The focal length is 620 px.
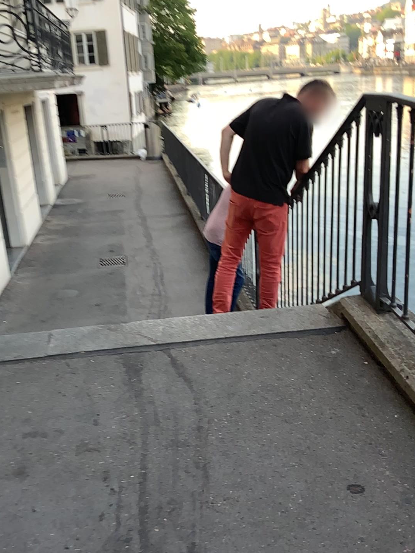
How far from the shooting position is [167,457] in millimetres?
2246

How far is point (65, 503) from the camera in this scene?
6.69 feet

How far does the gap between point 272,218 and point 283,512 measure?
2.39 m

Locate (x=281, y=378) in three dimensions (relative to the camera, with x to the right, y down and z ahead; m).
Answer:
(0.32, 0.45, 2.73)

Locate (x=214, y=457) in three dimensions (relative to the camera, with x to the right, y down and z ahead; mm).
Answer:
(24, 654, 2236)

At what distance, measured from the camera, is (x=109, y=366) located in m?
2.90

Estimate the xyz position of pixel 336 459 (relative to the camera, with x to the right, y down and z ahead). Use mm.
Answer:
(456, 651, 2205)

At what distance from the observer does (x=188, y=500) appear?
2032 millimetres

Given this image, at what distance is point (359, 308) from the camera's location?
10.0 feet

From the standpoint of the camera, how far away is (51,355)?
3.03m

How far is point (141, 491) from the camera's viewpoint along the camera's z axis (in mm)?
2082

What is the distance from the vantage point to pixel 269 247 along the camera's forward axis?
13.6 feet

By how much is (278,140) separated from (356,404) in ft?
6.33

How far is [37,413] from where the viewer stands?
2.55m

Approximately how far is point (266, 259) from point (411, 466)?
2.17 meters

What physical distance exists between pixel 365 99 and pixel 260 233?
4.96 feet

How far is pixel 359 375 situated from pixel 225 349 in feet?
2.13
